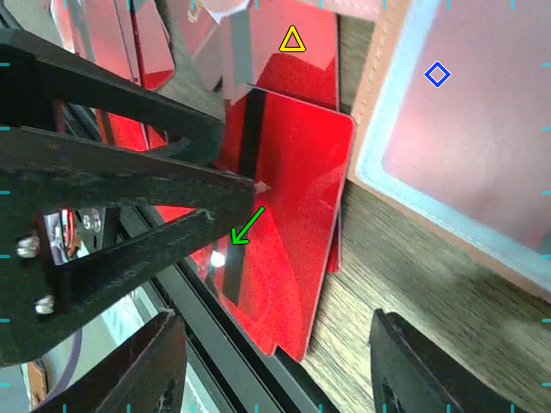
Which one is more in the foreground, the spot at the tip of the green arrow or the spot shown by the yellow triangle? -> The spot shown by the yellow triangle is in front.
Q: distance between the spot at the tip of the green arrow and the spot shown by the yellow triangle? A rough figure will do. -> The distance is about 0.08 m.
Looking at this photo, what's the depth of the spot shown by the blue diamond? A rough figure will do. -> Around 0.09 m.
